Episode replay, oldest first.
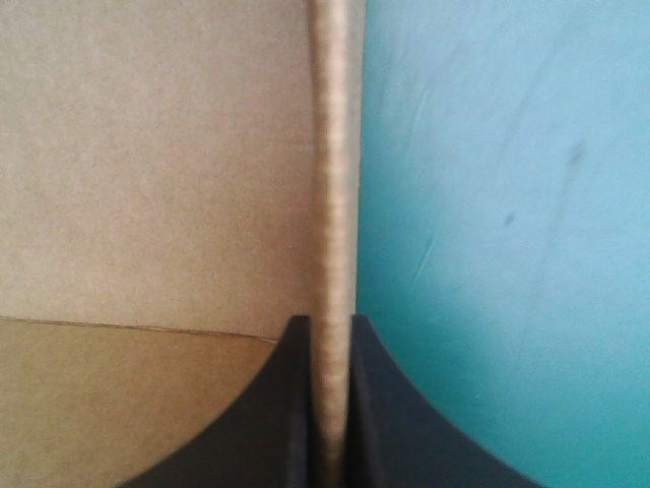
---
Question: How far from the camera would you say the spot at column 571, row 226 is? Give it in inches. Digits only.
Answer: 9.0

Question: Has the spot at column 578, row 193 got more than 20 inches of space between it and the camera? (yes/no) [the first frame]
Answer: no

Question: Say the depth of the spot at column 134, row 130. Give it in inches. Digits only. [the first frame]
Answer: 8.9

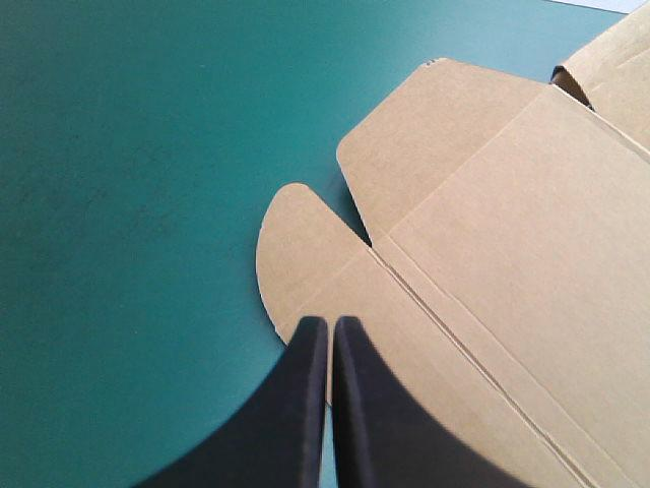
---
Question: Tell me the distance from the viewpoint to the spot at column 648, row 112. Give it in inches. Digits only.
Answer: 15.1

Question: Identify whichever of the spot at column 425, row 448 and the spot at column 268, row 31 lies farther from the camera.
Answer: spot at column 268, row 31

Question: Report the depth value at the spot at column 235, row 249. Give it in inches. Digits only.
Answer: 16.8

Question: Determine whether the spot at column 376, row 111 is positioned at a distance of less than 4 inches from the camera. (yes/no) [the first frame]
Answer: no

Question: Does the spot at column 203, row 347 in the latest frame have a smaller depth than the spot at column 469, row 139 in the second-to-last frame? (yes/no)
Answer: no

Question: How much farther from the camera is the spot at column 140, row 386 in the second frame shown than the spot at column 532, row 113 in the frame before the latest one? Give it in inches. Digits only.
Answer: 6.4

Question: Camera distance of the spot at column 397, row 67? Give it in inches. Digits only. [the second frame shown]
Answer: 20.4

